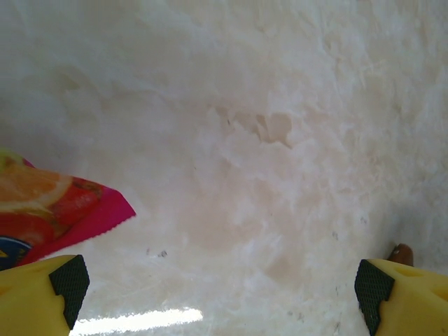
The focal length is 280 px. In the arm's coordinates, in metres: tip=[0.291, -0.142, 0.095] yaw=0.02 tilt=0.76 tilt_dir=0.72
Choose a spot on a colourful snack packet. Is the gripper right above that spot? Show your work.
Colourful snack packet: pixel (56, 210)
Going straight down, the gripper lands at: (137, 229)
Error right in the picture ≈ -0.045 m
Error up in the picture ≈ 0.019 m
Picture right, in the arm's axes = (cos(yaw), sin(yaw)) = (cos(0.02), sin(0.02)) = (1.000, 0.020)
Picture up, in the arm's axes = (-sin(yaw), cos(yaw)) = (-0.020, 1.000)
Move = error right · picture right + error up · picture up = -0.045 · (1.000, 0.020) + 0.019 · (-0.020, 1.000) = (-0.045, 0.018) m
Target = tip + move = (0.291, -0.142) + (-0.045, 0.018) = (0.246, -0.124) m
Length of the move = √((-0.045)² + 0.018²) = 0.048 m
Lined up (within 0.02 m)? 0.048 ≥ 0.02, so no
